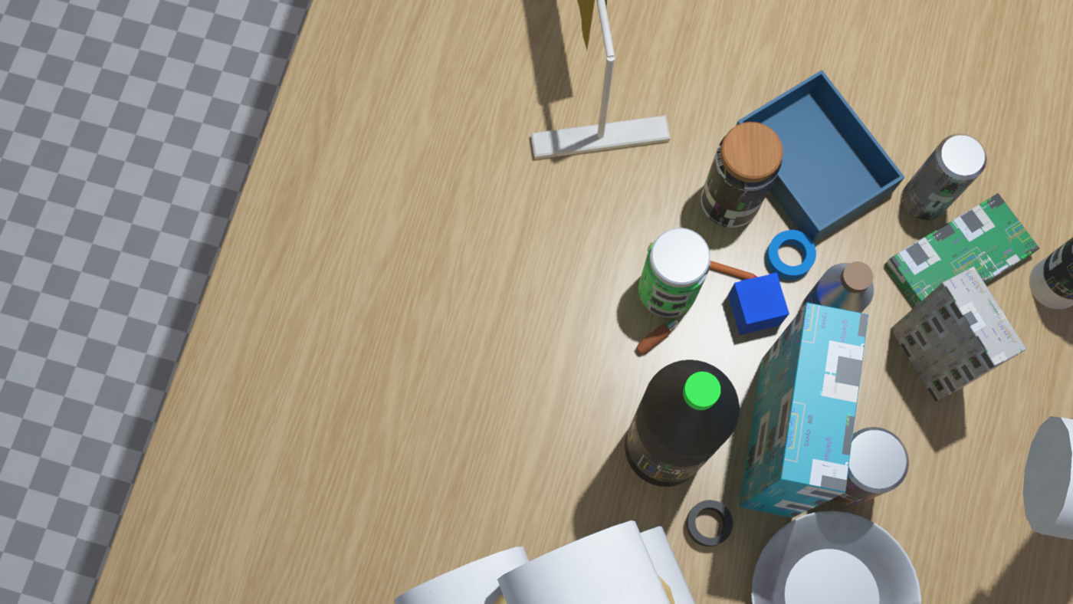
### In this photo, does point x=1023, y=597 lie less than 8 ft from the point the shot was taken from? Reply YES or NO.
YES

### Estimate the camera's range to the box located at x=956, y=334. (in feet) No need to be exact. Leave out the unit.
4

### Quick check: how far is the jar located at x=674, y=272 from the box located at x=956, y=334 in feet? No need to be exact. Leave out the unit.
1

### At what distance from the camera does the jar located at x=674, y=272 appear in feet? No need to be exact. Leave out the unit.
4

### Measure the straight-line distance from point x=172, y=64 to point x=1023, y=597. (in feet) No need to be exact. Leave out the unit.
6

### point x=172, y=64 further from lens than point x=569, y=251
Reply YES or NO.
YES

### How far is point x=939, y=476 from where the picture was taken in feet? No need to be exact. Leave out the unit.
4

